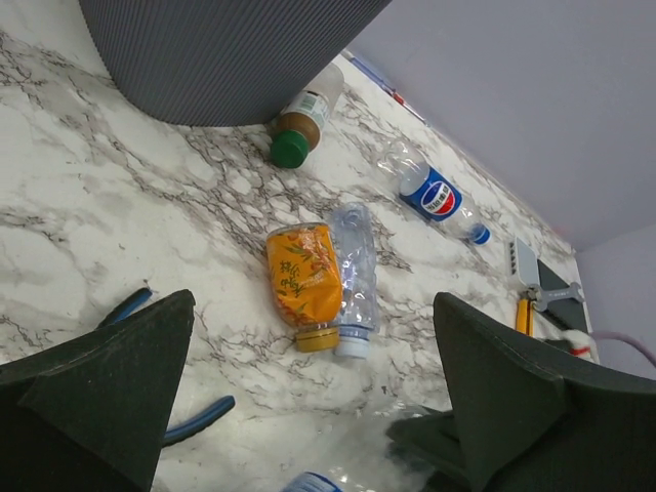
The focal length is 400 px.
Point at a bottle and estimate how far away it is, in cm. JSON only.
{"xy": [301, 120], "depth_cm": 44.4}
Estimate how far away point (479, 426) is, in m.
0.105
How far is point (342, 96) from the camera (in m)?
0.603
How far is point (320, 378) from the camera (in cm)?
39.0
